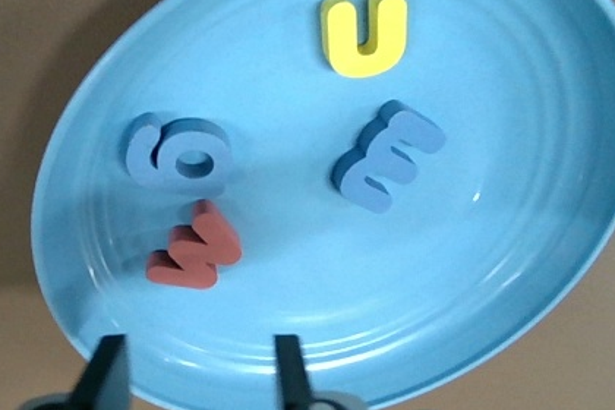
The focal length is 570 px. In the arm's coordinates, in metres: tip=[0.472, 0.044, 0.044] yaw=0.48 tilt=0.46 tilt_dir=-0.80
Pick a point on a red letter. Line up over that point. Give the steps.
Red letter: pixel (198, 254)
Spot straight below the gripper: (188, 269)
Gap right in the picture ≈ 0.004 m
Gap up in the picture ≈ 0.006 m
Picture right, in the arm's axes = (cos(yaw), sin(yaw)) = (cos(0.48), sin(0.48)) = (0.887, 0.462)
Picture up, in the arm's axes = (-sin(yaw), cos(yaw)) = (-0.462, 0.887)
Move = gap right * picture right + gap up * picture up = 0.004 * (0.887, 0.462) + 0.006 * (-0.462, 0.887) = (0.001, 0.007) m
Goal = tip + move = (0.472, 0.044) + (0.001, 0.007) = (0.473, 0.051) m
Length of the move = sqrt(0.001^2 + 0.007^2) = 0.007 m
Lined up before the move (within 0.02 m)? 0.007 < 0.02, so yes
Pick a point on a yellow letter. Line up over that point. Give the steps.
Yellow letter: pixel (360, 63)
Spot straight below the gripper: (188, 269)
Gap right in the picture ≈ 0.054 m
Gap up in the picture ≈ 0.072 m
Picture right, in the arm's axes = (cos(yaw), sin(yaw)) = (cos(0.48), sin(0.48)) = (0.887, 0.462)
Picture up, in the arm's axes = (-sin(yaw), cos(yaw)) = (-0.462, 0.887)
Move = gap right * picture right + gap up * picture up = 0.054 * (0.887, 0.462) + 0.072 * (-0.462, 0.887) = (0.015, 0.089) m
Goal = tip + move = (0.472, 0.044) + (0.015, 0.089) = (0.487, 0.133) m
Length of the move = sqrt(0.015^2 + 0.089^2) = 0.090 m
Lined up before the move (within 0.02 m)? 0.090 >= 0.02, so no
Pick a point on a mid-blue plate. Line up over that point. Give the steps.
Mid-blue plate: pixel (498, 271)
Spot straight below the gripper: (188, 269)
Gap right in the picture ≈ 0.120 m
Gap up in the picture ≈ -0.019 m
Picture right, in the arm's axes = (cos(yaw), sin(yaw)) = (cos(0.48), sin(0.48)) = (0.887, 0.462)
Picture up, in the arm's axes = (-sin(yaw), cos(yaw)) = (-0.462, 0.887)
Move = gap right * picture right + gap up * picture up = 0.120 * (0.887, 0.462) + (-0.019) * (-0.462, 0.887) = (0.115, 0.039) m
Goal = tip + move = (0.472, 0.044) + (0.115, 0.039) = (0.587, 0.083) m
Length of the move = sqrt(0.115^2 + 0.039^2) = 0.121 m
Lined up before the move (within 0.02 m)? 0.121 >= 0.02, so no
